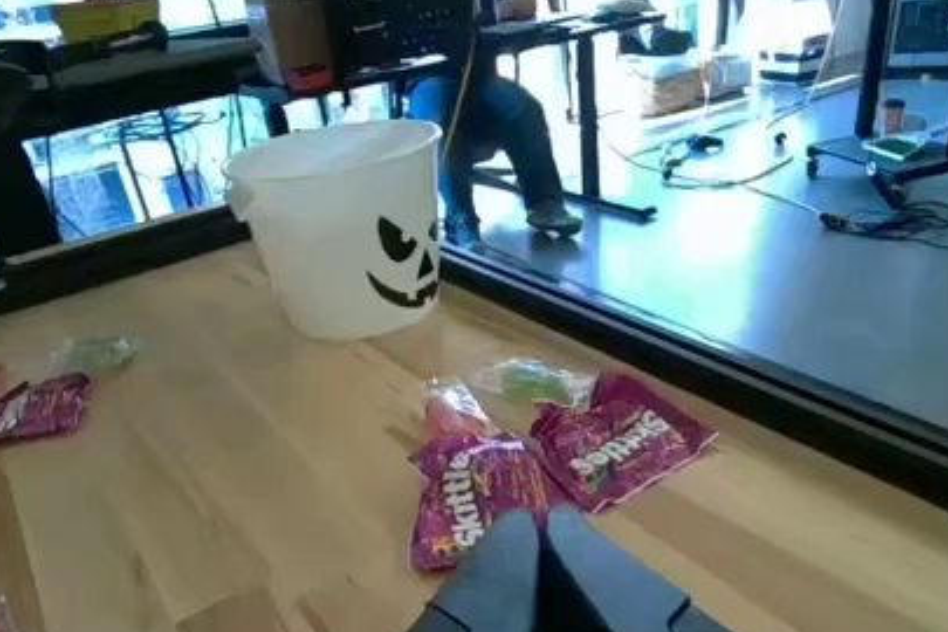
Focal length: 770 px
Toward which side of the frame must the white bucket located at 333,186 be moved to get to the purple packet located at 614,445? Say left or right.
Answer: right
vertically in the picture, does the white bucket located at 333,186 go down or up to reach the purple packet located at 614,445?
Answer: down
